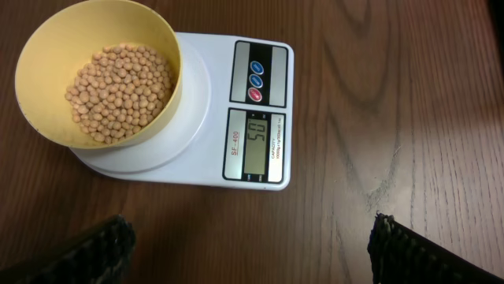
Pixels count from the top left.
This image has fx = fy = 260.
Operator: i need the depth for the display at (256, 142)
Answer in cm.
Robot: Maybe 24.0 centimeters.
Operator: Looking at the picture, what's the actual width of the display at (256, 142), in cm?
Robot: Maybe 1.9 centimeters.
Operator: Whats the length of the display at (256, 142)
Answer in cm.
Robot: It comes to about 5.2 centimeters.
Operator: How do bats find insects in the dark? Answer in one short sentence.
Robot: Many bats find insects by making calls and listening for the echoes.
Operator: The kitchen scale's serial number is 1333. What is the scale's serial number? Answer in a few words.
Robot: It is 1333.
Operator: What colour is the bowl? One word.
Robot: Yellow
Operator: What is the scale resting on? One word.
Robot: Table
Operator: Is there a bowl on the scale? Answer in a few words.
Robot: Yes, there is.
